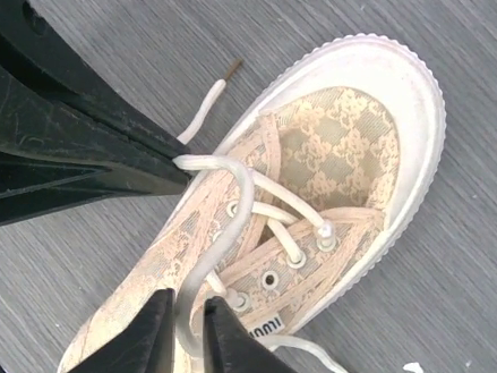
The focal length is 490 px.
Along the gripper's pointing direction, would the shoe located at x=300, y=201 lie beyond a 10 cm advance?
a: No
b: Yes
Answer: a
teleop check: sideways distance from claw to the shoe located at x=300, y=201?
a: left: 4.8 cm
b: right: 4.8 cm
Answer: b
